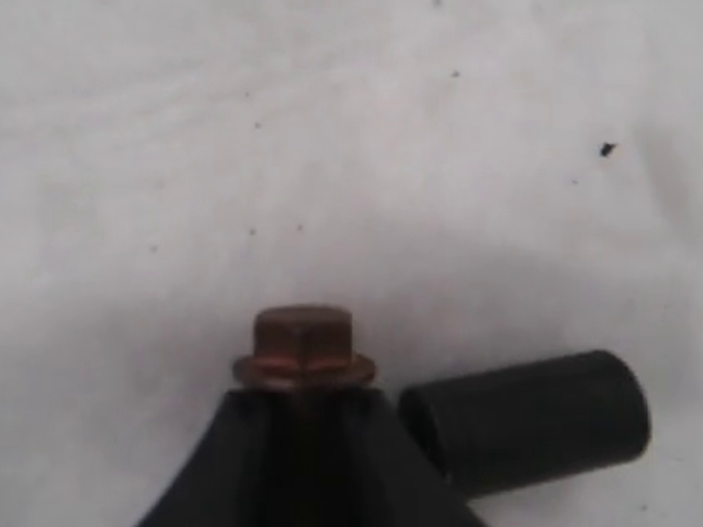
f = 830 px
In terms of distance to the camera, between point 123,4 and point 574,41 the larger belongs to point 574,41.
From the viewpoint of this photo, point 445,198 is 5.4 inches away.
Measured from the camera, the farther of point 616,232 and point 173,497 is point 616,232.
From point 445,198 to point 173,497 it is 2.8 inches.
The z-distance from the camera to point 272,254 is 5.1 inches.
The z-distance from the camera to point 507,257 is 5.6 inches.
